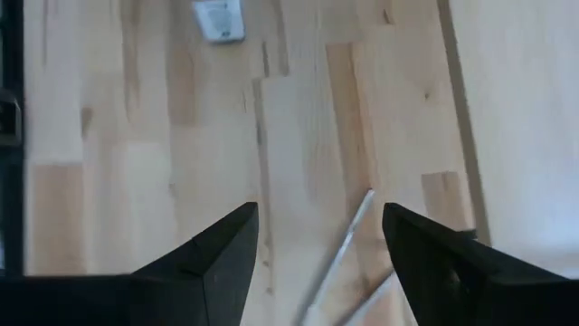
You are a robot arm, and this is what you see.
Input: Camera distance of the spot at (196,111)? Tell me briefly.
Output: Maybe 0.312 metres.
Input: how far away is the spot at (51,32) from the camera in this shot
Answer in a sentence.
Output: I'd estimate 0.309 metres.
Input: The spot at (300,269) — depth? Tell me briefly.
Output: Looks like 0.300 metres.
